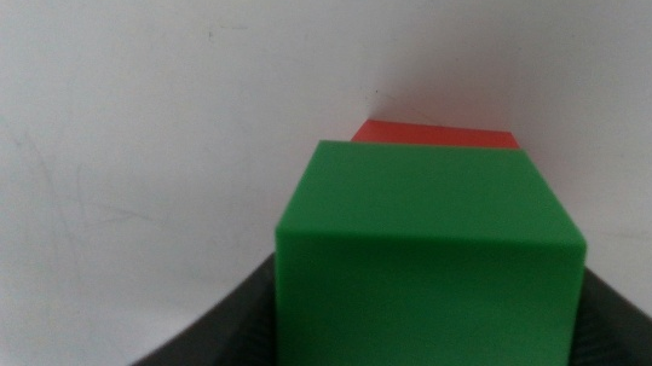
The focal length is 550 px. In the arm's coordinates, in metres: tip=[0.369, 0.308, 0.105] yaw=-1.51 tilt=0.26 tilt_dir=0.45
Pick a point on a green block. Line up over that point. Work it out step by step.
Green block: pixel (430, 257)
Going straight down, the gripper lands at: (412, 298)
Offset right in the picture ~ 0.004 m
Offset up in the picture ~ 0.018 m
Picture right, in the arm's axes = (cos(yaw), sin(yaw)) = (cos(-1.51), sin(-1.51)) = (0.061, -0.998)
Picture up, in the arm's axes = (-sin(yaw), cos(yaw)) = (0.998, 0.061)
Move = offset right * picture right + offset up * picture up = 0.004 * (0.061, -0.998) + 0.018 * (0.998, 0.061) = (0.018, -0.003) m
Goal = tip + move = (0.369, 0.308) + (0.018, -0.003) = (0.387, 0.305) m
Length of the move = sqrt(0.018**2 + (-0.003)**2) = 0.018 m
Already lined up (within 0.02 m)? 0.018 < 0.02, so yes
